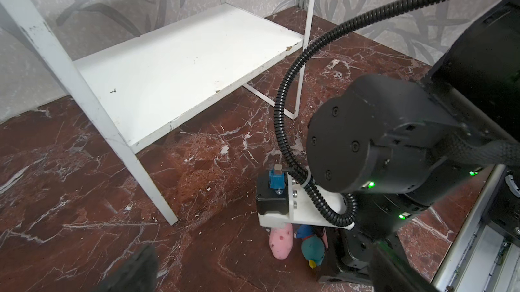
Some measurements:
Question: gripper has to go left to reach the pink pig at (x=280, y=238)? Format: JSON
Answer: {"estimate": false}

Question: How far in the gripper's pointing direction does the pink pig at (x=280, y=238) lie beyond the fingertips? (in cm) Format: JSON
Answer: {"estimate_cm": 13.3}

